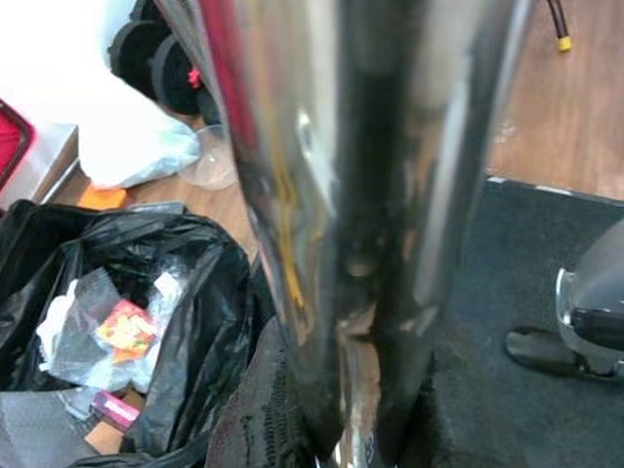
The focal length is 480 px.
The distance separating the black bag located at column 78, row 343 and pixel column 27, row 309 is roughly 0.09 m.
The black bag located at column 78, row 343 has a depth from the camera of 0.75 m.
Pixel column 146, row 198 appears at a camera distance of 1.12 m.
The z-distance from the camera to pixel column 28, row 433 is 0.66 m.
The estimated distance from pixel column 268, row 394 to pixel column 125, row 309 is 0.80 m.
Along the camera's viewing axis, pixel column 125, row 309 is 0.80 m out.
